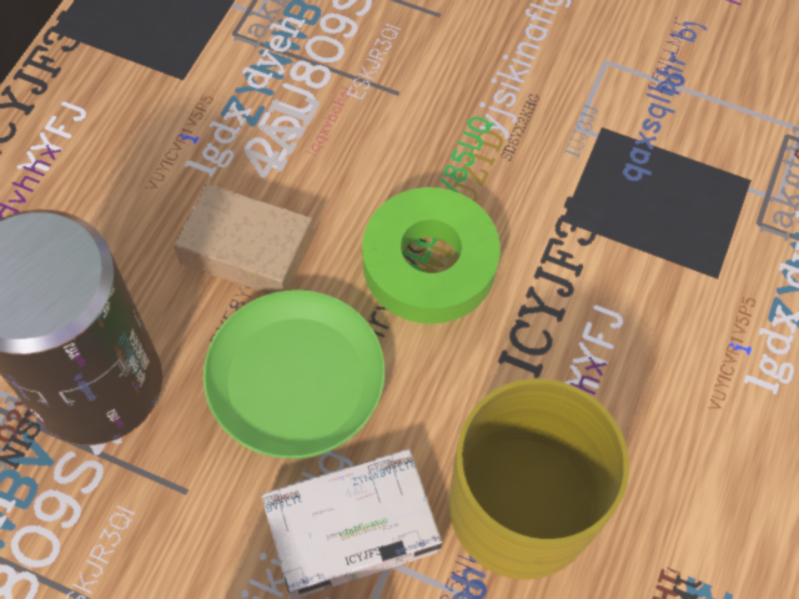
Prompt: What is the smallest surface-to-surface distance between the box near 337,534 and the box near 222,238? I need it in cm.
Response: About 10 cm

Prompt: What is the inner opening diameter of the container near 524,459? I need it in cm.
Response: About 7 cm

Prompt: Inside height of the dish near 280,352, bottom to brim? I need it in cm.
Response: About 1 cm

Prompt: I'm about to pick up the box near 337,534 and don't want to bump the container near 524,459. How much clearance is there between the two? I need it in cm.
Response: About 1 cm

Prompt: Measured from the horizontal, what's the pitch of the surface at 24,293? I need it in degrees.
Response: About 0°

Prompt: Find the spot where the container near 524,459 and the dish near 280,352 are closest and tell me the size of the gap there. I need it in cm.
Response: About 5 cm

